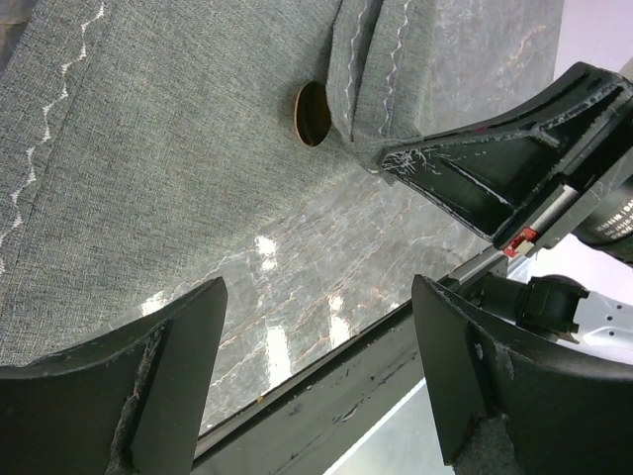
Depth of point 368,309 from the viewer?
about 0.410 meters
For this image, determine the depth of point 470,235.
about 0.564 meters
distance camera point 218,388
about 0.287 meters
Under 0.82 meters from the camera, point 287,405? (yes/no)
yes
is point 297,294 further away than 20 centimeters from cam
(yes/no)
yes
